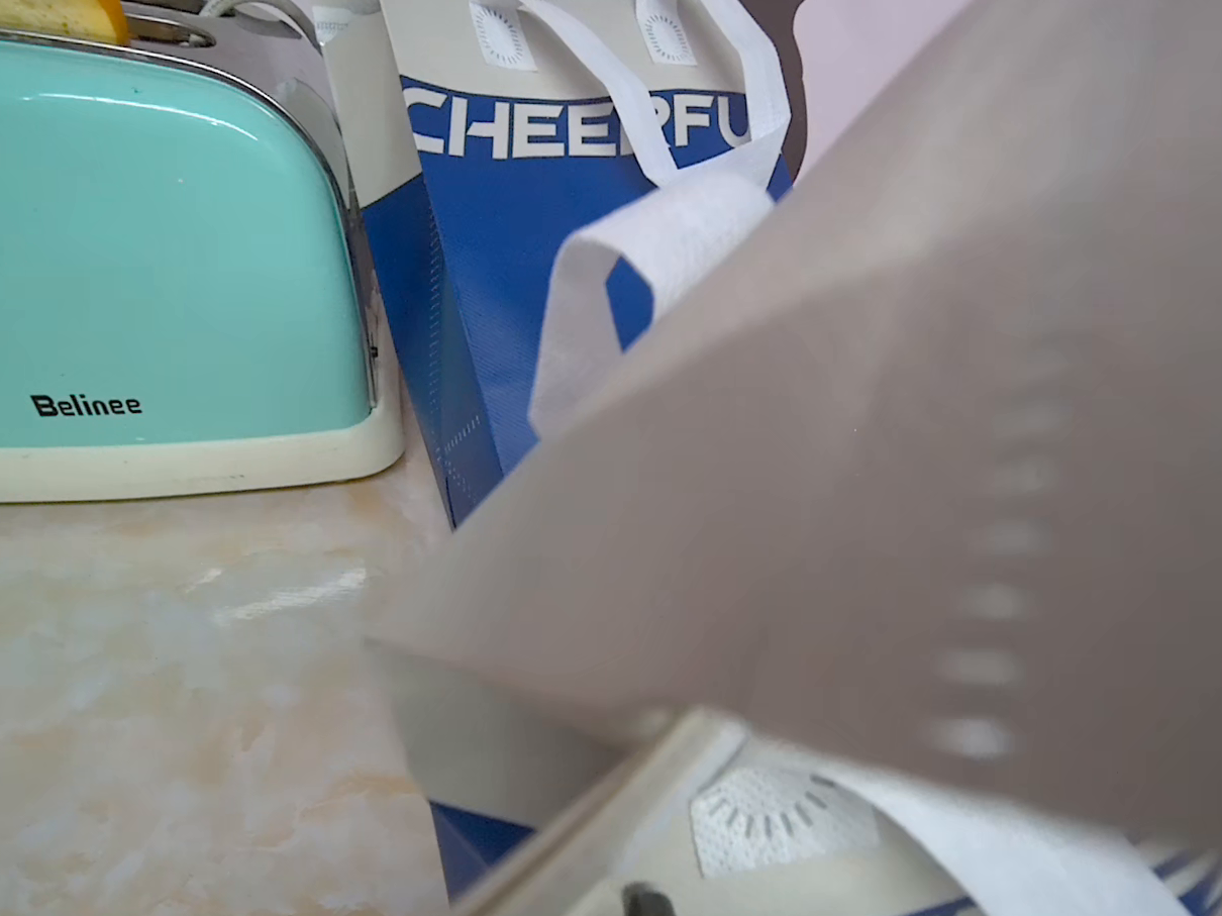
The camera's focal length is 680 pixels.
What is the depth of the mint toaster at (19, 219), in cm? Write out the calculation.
Real span ~ 19.1 cm
Opposite edges: (19, 32), (19, 500)
Span in the image = 500 - 32 = 468 px
Distance from the camera = focal length * real span / span in the image = 680 * 19.1 / 468 = 27.8 cm
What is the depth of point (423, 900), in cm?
25.0
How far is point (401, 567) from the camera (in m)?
0.354
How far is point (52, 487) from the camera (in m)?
0.335
